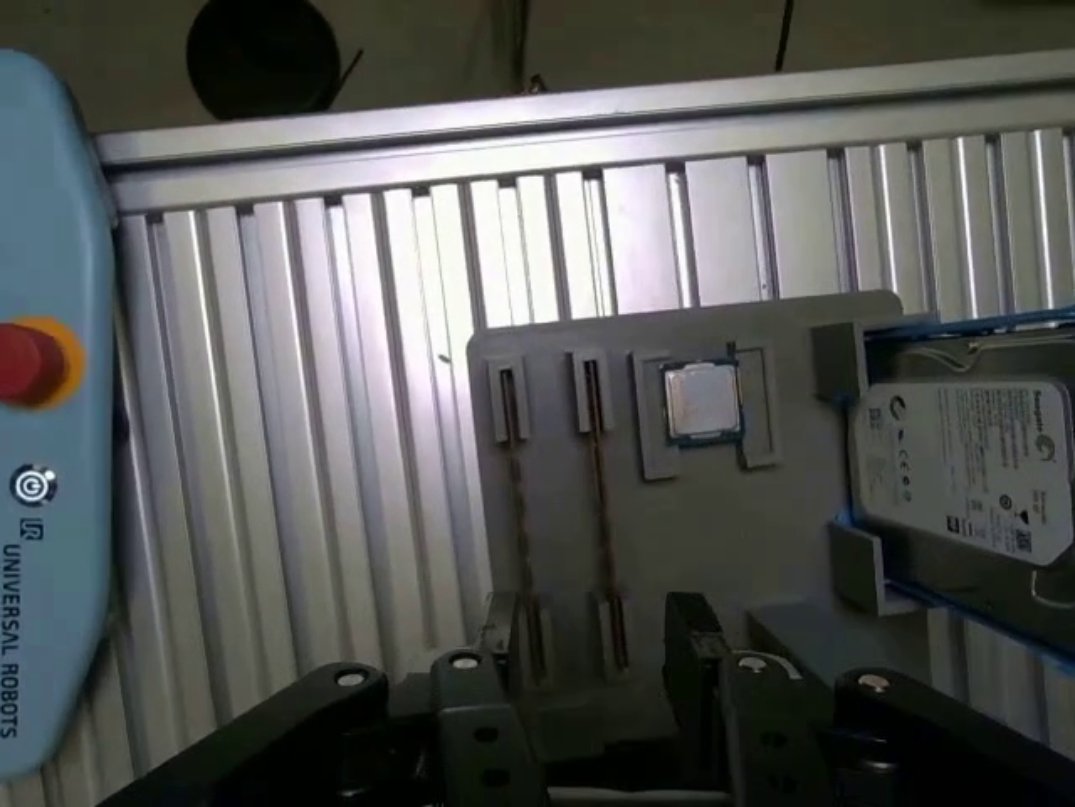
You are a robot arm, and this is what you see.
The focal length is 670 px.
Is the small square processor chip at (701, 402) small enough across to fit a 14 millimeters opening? no
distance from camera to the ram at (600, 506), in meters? 0.30 meters
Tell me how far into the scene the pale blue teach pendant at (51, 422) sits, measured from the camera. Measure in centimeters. 26 centimeters
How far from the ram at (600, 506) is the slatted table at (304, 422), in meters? 0.14 meters
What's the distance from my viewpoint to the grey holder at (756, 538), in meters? 0.31 meters
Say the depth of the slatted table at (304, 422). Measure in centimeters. 30 centimeters
